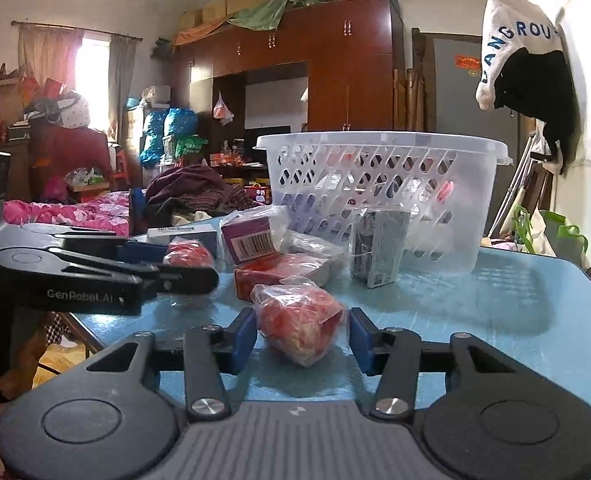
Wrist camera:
1. How far apart, point to point, are the red wrapped ball at <300, 323> and the surface at <289, 260>? Roughly is fine. Write numbers in words.
eleven centimetres
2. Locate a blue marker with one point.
blue marker not found
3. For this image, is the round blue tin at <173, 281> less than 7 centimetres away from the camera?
not found
